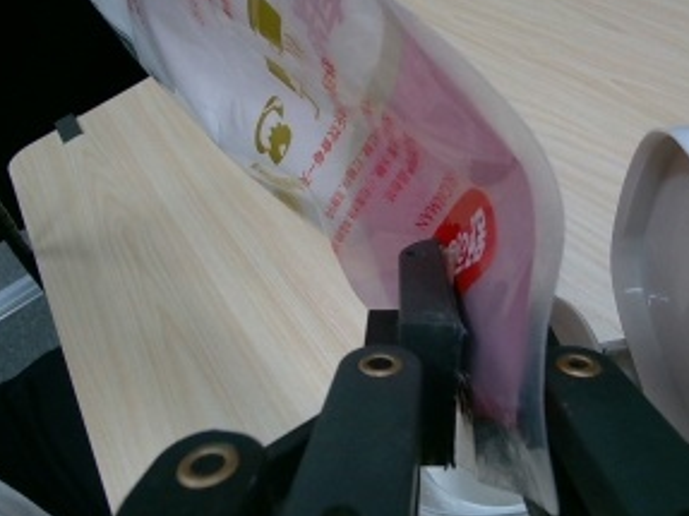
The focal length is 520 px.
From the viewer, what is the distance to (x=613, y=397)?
0.063 metres

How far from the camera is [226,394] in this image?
314mm

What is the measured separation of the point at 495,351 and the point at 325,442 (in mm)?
32

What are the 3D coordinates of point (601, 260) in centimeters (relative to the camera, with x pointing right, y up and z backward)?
(14.9, -0.2, -28.8)

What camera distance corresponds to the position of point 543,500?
0.220ft

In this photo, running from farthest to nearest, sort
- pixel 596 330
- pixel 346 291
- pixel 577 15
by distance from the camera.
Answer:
pixel 577 15
pixel 346 291
pixel 596 330

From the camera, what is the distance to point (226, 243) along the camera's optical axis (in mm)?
390

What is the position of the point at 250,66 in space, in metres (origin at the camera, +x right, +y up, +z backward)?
(-0.028, 0.058, -0.161)

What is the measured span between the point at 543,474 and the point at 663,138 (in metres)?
0.091

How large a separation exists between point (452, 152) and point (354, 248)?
77mm

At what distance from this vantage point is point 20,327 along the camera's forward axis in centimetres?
129.4

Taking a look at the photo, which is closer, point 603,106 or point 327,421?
point 327,421

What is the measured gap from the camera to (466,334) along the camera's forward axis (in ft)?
0.289

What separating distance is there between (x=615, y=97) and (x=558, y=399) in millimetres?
368

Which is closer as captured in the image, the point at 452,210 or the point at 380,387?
the point at 380,387

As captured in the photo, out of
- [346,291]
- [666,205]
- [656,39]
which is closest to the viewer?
[666,205]

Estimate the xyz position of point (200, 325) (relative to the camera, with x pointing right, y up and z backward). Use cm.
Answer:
(-9.2, -4.3, -35.2)

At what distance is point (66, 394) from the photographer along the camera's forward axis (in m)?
0.441

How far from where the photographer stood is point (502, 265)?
7.9cm

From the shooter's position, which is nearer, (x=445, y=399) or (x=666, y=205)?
(x=445, y=399)

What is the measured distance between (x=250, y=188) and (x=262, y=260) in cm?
7.7

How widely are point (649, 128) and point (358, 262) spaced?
0.277 m

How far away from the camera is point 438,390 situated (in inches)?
3.21
